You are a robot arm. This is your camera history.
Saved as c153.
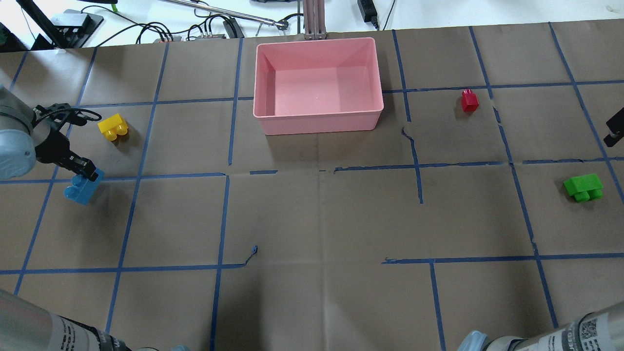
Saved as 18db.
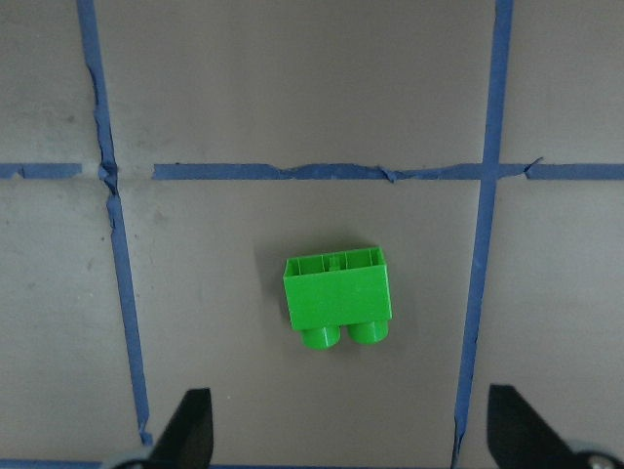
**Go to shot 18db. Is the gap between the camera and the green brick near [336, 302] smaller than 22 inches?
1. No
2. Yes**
2.

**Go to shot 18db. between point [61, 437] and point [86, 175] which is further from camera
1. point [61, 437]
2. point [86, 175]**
1.

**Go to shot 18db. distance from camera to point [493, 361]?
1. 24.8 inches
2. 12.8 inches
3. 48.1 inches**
2.

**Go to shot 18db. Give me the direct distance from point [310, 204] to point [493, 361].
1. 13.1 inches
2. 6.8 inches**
2.

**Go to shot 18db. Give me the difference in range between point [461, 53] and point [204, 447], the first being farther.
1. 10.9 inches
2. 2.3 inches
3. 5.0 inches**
3.

